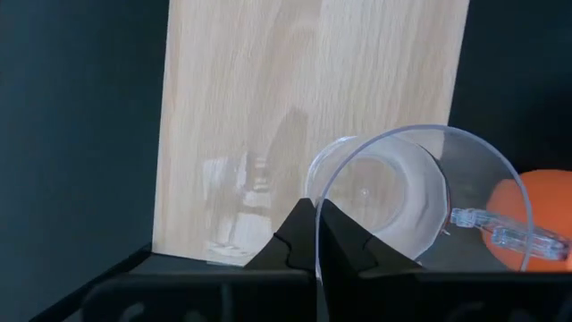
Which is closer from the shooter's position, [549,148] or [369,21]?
[369,21]

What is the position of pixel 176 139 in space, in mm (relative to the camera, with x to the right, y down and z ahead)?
(-80, -18, 208)

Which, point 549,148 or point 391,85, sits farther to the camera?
point 549,148

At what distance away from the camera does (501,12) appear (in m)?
0.221

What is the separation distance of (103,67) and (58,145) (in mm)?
81

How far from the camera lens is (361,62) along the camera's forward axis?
194mm

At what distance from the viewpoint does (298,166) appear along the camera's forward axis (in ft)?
0.667

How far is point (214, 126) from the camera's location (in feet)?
0.673

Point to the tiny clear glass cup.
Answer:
[407,193]

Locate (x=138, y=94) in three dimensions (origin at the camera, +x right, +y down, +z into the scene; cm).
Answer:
(-12.7, -5.9, 24.5)

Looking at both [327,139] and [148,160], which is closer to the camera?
[327,139]

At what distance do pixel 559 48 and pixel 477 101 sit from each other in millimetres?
69

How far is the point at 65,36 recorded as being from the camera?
245mm

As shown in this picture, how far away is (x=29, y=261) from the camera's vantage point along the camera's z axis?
269 mm

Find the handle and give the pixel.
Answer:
(512, 234)

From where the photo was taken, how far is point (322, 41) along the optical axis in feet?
0.640

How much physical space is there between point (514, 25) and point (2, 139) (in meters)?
0.443

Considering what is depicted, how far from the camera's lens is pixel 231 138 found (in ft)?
0.673

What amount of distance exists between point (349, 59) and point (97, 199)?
24.5 centimetres
